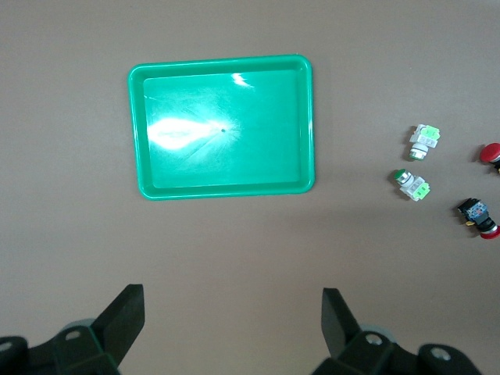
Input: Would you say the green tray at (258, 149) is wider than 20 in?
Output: no
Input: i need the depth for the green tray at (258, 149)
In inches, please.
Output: approx. 23.2 in
